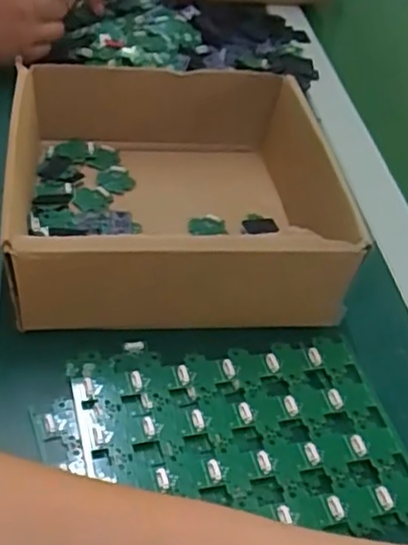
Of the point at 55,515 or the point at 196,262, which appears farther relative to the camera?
the point at 196,262

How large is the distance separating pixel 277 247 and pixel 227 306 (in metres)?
0.053

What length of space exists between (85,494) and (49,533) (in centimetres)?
2.0

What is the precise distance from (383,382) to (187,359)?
0.404 ft

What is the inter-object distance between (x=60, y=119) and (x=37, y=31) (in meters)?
0.125

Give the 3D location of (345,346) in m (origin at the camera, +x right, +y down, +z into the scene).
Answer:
(0.088, 0.047, 0.413)

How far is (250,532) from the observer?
23.8cm

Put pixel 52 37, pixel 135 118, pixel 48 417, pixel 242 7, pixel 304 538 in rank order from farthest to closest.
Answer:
pixel 242 7 → pixel 52 37 → pixel 135 118 → pixel 48 417 → pixel 304 538

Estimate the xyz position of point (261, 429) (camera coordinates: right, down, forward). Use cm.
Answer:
(3.2, 8.8, 36.2)

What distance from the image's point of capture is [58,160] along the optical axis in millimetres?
503

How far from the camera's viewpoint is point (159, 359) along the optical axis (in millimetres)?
387

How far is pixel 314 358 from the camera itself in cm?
40.1

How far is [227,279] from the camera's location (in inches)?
14.97

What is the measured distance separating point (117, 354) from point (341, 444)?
0.138 metres

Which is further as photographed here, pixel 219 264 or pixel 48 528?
pixel 219 264

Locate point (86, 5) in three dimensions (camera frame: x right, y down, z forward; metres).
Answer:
(-0.126, -0.283, 0.700)

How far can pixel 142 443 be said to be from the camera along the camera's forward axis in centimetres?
34.4

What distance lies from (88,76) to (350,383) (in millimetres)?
289

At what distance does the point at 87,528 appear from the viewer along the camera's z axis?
0.239 metres

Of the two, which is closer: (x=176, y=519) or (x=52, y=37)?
(x=176, y=519)

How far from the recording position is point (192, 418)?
0.358 m

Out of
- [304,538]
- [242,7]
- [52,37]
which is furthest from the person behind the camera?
[242,7]

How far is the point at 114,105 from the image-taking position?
19.87 inches
